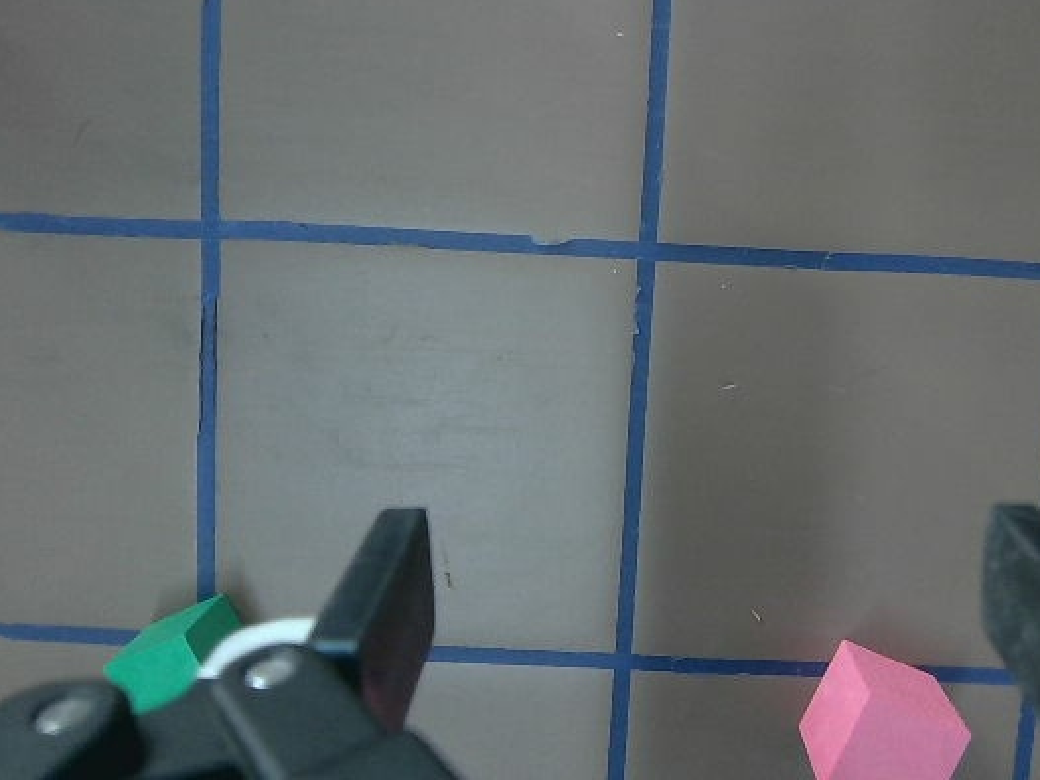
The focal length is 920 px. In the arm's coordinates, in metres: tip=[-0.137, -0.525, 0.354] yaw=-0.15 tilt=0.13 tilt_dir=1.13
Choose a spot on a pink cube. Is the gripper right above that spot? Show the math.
Pink cube: at (885, 725)
Where the gripper would land: (652, 320)
Gap right in the image: about 0.116 m
Gap up in the image: about -0.204 m
Image right, in the arm's axes = (cos(yaw), sin(yaw)) = (cos(-0.15), sin(-0.15)) = (0.989, -0.149)
Image up, in the arm's axes = (-sin(yaw), cos(yaw)) = (0.149, 0.989)
Move = gap right * image right + gap up * image up = 0.116 * (0.989, -0.149) + (-0.204) * (0.149, 0.989) = (0.084, -0.219) m
Target = tip + move = (-0.137, -0.525) + (0.084, -0.219) = (-0.053, -0.744) m
Distance to move = sqrt(0.084^2 + (-0.219)^2) = 0.235 m
Lined up (within 0.02 m)? 0.235 >= 0.02, so no
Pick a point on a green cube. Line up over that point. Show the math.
Green cube: at (174, 652)
Where the gripper would land: (652, 320)
Gap right in the image: about -0.247 m
Gap up in the image: about -0.162 m
Image right, in the arm's axes = (cos(yaw), sin(yaw)) = (cos(-0.15), sin(-0.15)) = (0.989, -0.149)
Image up, in the arm's axes = (-sin(yaw), cos(yaw)) = (0.149, 0.989)
Move = gap right * image right + gap up * image up = -0.247 * (0.989, -0.149) + (-0.162) * (0.149, 0.989) = (-0.268, -0.123) m
Target = tip + move = (-0.137, -0.525) + (-0.268, -0.123) = (-0.405, -0.648) m
Distance to move = sqrt((-0.268)^2 + (-0.123)^2) = 0.295 m
Already lined up (within 0.02 m)? 0.295 >= 0.02, so no
